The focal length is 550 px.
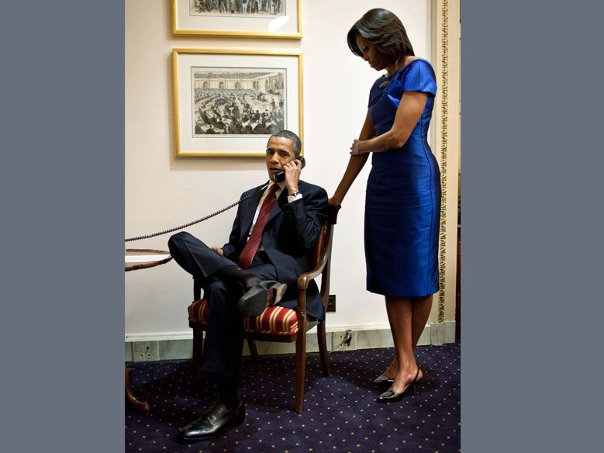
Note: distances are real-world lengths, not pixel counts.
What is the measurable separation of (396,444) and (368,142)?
122 centimetres

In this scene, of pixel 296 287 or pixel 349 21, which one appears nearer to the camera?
pixel 296 287

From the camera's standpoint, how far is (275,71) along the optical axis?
116 inches

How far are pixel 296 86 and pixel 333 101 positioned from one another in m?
0.22

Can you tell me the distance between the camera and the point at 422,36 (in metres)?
3.07

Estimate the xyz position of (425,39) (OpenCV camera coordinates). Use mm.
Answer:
(689, -1043, 3075)

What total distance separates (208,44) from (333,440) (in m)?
2.05

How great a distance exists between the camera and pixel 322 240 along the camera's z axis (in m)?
2.54

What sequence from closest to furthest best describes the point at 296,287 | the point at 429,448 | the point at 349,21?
the point at 429,448 < the point at 296,287 < the point at 349,21

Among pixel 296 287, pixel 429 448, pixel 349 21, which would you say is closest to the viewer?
pixel 429 448

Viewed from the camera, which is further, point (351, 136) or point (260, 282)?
point (351, 136)

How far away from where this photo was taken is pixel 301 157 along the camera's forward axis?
8.61ft

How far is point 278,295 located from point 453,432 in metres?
0.86

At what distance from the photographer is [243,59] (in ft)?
9.54

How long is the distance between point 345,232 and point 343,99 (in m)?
0.73

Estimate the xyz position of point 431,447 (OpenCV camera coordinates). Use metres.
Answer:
(0.47, 0.80, 1.99)

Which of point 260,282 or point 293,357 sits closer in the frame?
point 260,282

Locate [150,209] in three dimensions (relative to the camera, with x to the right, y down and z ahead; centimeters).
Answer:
(-81, -9, 291)

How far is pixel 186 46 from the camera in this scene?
2.86 metres

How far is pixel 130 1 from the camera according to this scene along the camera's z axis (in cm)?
279

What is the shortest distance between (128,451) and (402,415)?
1.08 metres

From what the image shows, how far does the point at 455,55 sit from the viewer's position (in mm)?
3082

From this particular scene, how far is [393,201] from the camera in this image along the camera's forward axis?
2.35 meters
